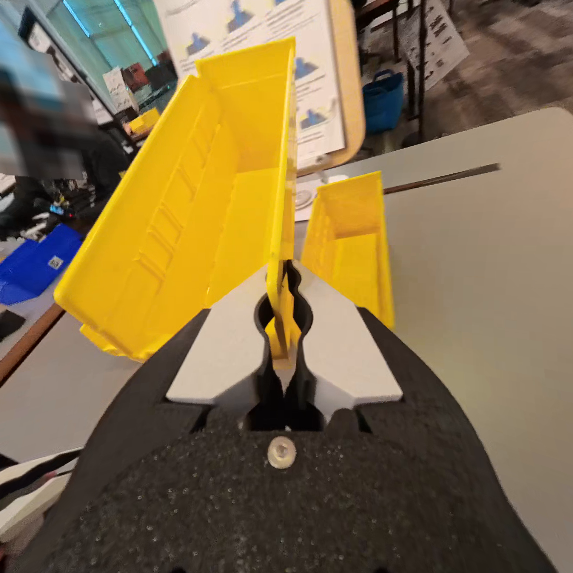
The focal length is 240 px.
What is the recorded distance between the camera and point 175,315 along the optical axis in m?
0.177

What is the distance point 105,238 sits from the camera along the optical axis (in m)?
0.135

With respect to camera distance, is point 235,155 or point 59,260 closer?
point 235,155

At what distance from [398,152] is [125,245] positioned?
0.646 metres

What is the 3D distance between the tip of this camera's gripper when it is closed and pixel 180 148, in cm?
15.1

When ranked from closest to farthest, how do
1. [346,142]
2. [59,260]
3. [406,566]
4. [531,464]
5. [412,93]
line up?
[406,566] < [531,464] < [346,142] < [59,260] < [412,93]

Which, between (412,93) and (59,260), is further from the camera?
(412,93)

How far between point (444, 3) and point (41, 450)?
21.103 ft

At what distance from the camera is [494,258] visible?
12.91 inches

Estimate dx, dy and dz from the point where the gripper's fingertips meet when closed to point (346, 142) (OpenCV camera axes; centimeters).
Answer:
(10.3, -23.1, 25.9)

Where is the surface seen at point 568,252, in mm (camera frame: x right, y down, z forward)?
(348, -42, 297)

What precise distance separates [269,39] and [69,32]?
6752 mm

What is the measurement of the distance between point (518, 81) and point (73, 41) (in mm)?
6659

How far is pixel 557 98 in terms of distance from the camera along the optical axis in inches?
56.48

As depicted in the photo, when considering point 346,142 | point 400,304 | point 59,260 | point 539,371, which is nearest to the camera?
point 539,371

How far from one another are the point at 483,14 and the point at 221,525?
196.93 inches

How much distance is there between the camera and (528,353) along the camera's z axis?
0.821ft

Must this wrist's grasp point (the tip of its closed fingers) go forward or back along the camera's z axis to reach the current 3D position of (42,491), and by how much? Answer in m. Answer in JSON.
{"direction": "forward", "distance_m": 0.075}

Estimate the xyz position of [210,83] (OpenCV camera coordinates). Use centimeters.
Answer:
(-8.1, -21.6, 25.6)

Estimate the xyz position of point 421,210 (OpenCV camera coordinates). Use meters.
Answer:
(0.245, -0.138, 0.436)

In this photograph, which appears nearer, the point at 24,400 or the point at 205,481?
the point at 205,481

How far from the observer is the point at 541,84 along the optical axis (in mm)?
1589

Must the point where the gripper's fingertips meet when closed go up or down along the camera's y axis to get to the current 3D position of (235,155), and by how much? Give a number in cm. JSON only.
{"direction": "up", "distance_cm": 15.1}

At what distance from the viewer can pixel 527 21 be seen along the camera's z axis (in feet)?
7.488

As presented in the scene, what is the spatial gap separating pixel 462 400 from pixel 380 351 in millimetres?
247

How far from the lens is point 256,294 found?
0.103 m

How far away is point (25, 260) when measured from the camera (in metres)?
0.778
